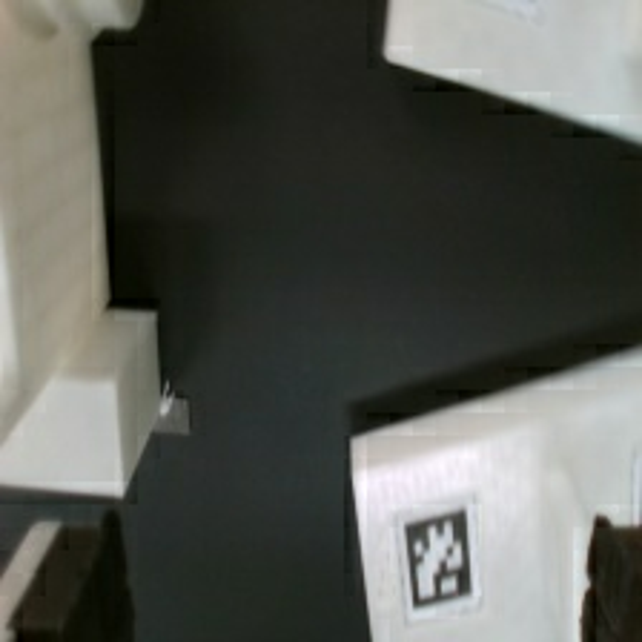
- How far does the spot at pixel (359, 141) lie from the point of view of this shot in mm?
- approximately 137 mm
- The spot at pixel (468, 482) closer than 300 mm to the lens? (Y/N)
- Y
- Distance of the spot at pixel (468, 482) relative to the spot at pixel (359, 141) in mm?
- approximately 70 mm
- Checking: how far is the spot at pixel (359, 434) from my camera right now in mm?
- approximately 157 mm
